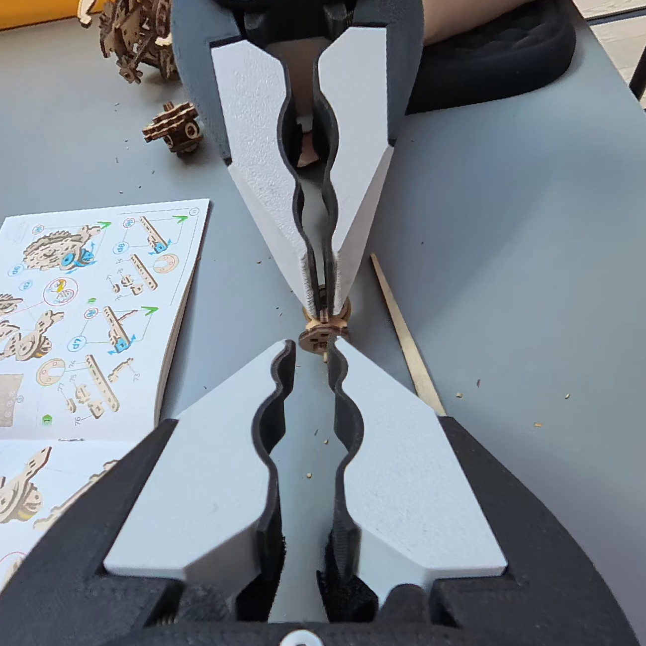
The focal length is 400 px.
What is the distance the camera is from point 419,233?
22.3 centimetres

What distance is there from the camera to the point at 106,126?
0.321m

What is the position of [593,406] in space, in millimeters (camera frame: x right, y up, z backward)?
(108, -35, -159)

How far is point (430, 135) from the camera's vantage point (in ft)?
0.870

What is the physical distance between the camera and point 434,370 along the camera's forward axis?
177 mm

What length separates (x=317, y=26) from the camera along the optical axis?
17.3 cm

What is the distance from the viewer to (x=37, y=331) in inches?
8.30

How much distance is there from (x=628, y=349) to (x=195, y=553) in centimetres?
18.8

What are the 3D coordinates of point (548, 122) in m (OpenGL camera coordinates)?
(0.132, 0.114, -0.257)

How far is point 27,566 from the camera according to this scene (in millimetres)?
59

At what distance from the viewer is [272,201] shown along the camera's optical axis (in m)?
0.156

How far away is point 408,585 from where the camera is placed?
56mm

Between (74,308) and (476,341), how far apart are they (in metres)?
0.208

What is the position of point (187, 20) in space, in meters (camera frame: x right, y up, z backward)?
(-0.049, 0.107, -0.161)
